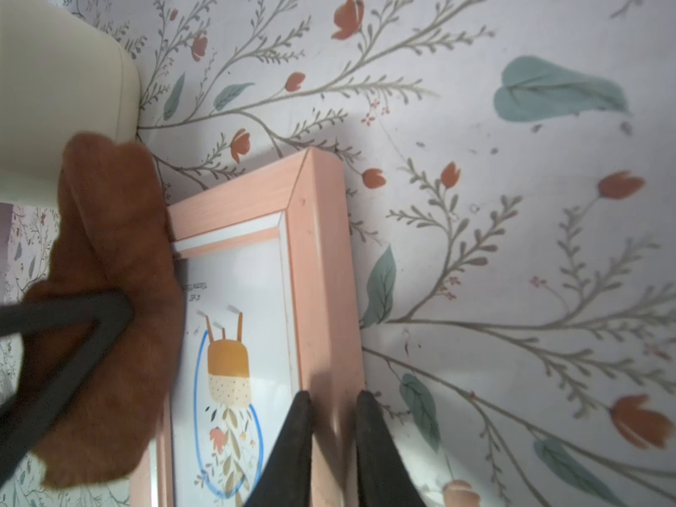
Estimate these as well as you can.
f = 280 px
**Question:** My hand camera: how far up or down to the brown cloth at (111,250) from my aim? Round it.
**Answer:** 3 centimetres up

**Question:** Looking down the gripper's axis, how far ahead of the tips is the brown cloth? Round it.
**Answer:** roughly 6 centimetres

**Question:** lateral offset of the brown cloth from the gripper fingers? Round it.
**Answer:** 11 centimetres to the left

